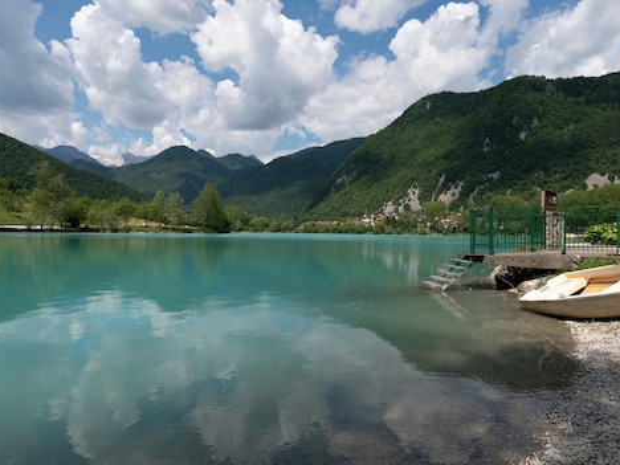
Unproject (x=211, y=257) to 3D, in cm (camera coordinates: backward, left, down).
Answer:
(-5065, 1150, 293)

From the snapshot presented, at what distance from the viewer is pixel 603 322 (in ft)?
44.4

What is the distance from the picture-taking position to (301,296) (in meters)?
23.1

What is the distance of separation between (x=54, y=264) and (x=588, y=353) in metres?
40.7

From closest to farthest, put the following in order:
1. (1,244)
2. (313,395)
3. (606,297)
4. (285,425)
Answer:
(285,425), (313,395), (606,297), (1,244)

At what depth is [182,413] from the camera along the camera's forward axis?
7.93 metres

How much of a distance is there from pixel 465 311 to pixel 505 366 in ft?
23.9

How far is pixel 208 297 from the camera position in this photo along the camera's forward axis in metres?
22.9

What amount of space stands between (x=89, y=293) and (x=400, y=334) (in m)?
17.6

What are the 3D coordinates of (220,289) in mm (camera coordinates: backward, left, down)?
(-25923, 5336, 3411)

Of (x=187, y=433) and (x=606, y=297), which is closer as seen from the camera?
(x=187, y=433)

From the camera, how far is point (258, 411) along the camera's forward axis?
26.2 ft

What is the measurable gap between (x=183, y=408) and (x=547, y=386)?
7.28m

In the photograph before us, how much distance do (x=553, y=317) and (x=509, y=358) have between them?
6.01m

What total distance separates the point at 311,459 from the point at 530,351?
7675mm

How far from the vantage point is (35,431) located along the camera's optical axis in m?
7.42

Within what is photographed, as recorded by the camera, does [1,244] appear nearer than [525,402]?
No

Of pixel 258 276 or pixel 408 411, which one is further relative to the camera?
pixel 258 276

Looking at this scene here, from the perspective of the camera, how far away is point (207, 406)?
27.2 feet

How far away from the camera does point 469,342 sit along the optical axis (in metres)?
12.5

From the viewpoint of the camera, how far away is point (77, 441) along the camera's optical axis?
6.97 metres

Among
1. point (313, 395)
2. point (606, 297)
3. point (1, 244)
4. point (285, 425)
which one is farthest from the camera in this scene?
point (1, 244)

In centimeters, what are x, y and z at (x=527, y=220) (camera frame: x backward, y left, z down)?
(-2346, -1216, -67)
